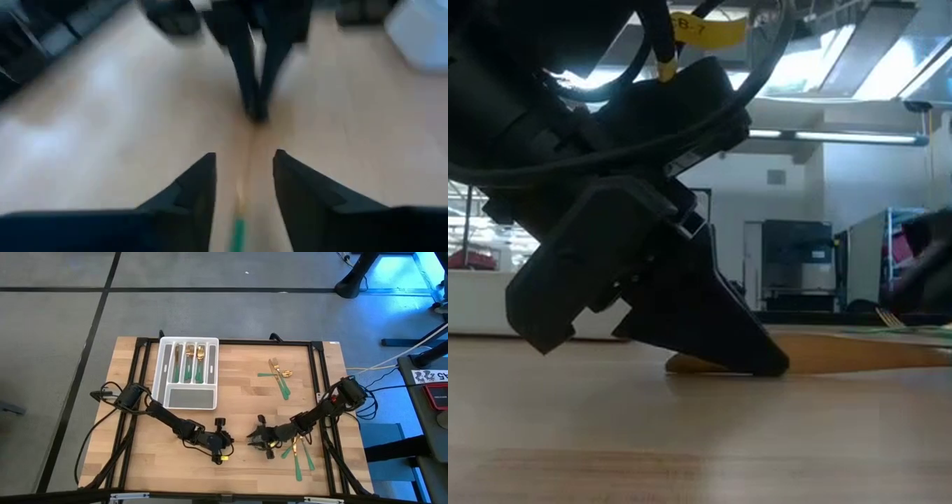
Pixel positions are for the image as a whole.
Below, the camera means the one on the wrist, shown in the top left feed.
- The gripper needs to line up with the green handle at (239, 228); what side-to-side move does that take? I need it in cm. Reply in plain English.
- Probably 0.2 centimetres to the left.
